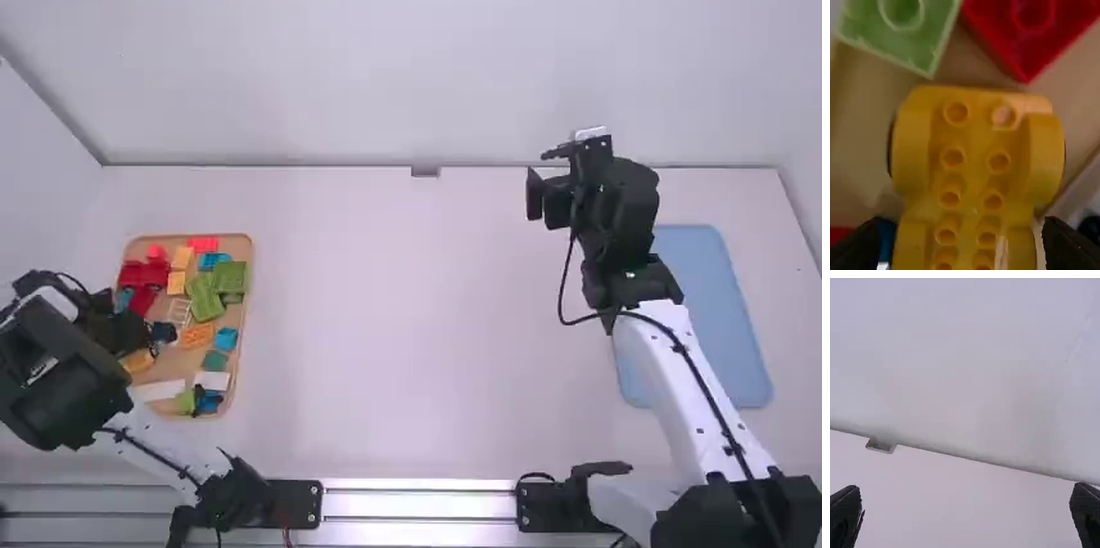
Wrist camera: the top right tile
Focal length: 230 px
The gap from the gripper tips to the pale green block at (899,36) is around 7 cm.
